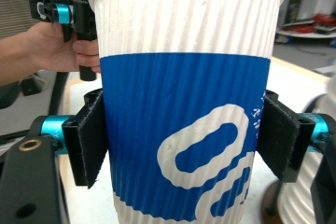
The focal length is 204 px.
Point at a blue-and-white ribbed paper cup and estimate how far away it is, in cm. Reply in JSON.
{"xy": [184, 112], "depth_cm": 6.5}
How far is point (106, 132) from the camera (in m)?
0.095
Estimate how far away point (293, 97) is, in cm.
38.3
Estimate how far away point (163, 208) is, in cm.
7.6
